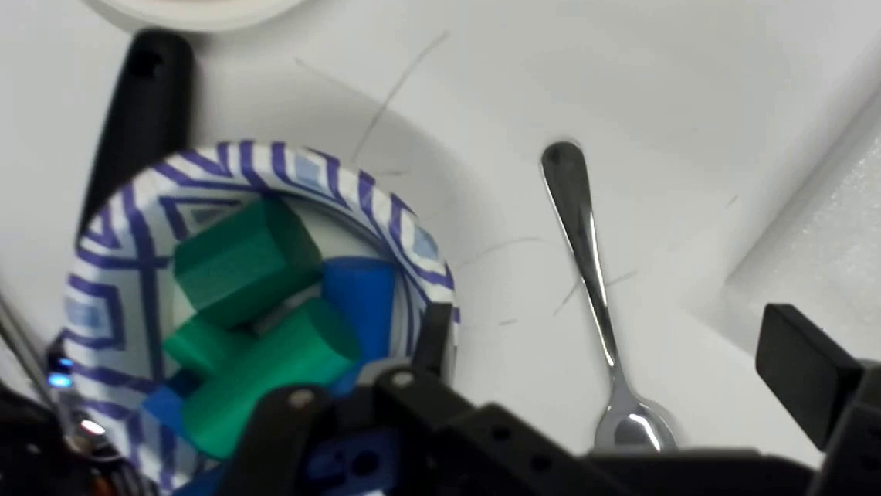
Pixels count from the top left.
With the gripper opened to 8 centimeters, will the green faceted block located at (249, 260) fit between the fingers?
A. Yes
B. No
A.
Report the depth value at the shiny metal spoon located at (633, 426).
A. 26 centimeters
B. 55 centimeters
A.
